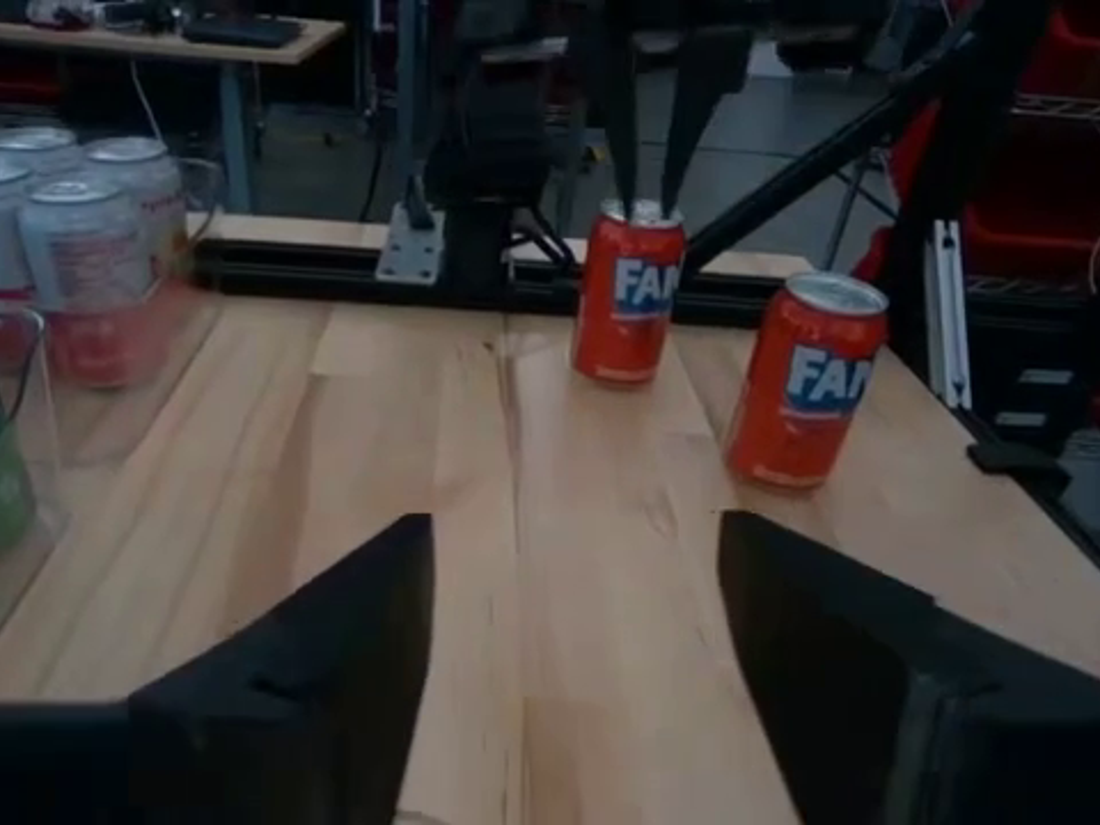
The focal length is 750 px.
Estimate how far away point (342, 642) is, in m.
0.068
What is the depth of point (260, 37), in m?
2.166
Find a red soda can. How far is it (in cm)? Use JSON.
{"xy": [635, 244], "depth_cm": 47.6}
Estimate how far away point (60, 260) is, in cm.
42.3
